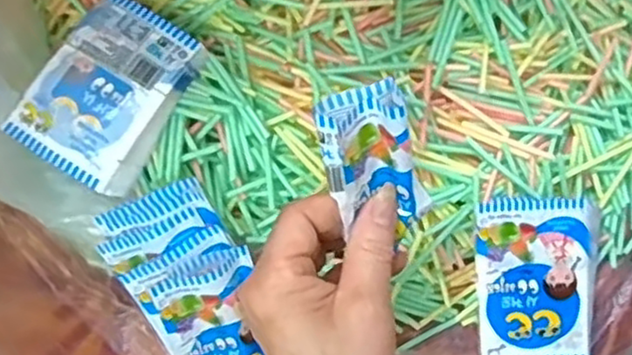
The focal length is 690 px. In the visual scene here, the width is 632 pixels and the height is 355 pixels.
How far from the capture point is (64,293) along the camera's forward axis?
453 millimetres

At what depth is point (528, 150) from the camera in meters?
0.429

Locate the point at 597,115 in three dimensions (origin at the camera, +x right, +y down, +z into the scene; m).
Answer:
(0.183, -0.040, 0.441)

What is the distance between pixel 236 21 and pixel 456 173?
168mm

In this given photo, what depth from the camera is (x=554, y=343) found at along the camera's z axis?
0.423 meters

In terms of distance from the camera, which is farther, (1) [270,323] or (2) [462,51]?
(2) [462,51]

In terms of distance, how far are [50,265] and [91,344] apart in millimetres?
58

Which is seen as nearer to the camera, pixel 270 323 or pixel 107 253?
pixel 270 323

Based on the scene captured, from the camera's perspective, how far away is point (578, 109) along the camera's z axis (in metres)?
0.441

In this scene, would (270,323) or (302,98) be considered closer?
(270,323)

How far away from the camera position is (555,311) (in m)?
0.418

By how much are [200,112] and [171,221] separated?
0.068 metres

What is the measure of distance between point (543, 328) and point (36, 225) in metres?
0.319

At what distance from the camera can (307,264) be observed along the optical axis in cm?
31.1

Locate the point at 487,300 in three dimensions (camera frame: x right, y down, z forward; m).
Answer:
(0.107, 0.076, 0.423)

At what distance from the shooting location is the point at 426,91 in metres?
0.428

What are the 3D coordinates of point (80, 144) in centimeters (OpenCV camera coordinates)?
(-13.2, -1.9, 40.3)

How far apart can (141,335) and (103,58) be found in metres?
0.181

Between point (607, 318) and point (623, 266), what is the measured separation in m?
0.037

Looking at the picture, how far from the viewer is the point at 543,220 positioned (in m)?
0.415

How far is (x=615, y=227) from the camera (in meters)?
0.441
